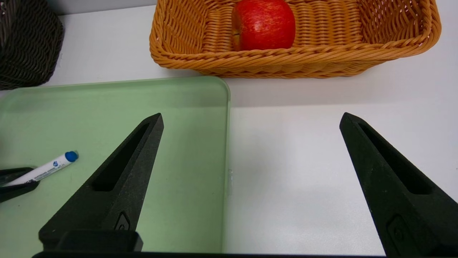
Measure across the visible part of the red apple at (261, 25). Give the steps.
Physical size: about 7.5 cm
Edges: (231, 25), (295, 25)
Size in pixels = 295 - 231 = 64 px
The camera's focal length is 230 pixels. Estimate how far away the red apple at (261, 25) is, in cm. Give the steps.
Distance from the camera = focal length * physical size / size in pixels = 230 * 7.5 / 64 = 27.0 cm
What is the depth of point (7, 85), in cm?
37.3
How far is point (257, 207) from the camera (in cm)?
26.8
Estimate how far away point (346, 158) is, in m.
0.272
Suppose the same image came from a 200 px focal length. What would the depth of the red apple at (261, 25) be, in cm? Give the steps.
Distance from the camera = focal length * physical size / size in pixels = 200 * 7.5 / 64 = 23.4 cm
